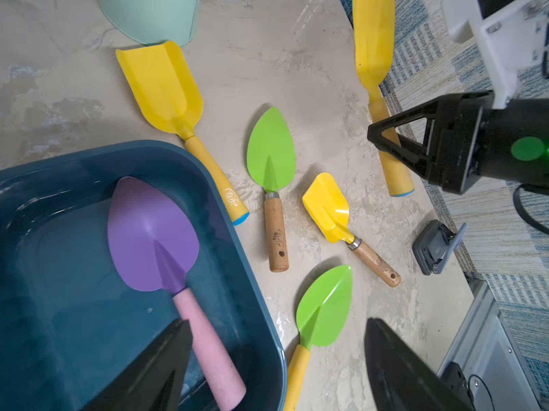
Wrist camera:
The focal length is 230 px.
If each object's y is its pixel distance from the top edge of the image, which is farther from zero, the purple shovel at pixel (151,234) or the yellow shovel at pixel (154,66)?
(1) the yellow shovel (2) the purple shovel
(2) the purple shovel
For the yellow shovel at pixel (154,66) to come late in a sideways sweep across the picture, which side should the sweep start on, left or right?
(1) right (2) left
(1) right
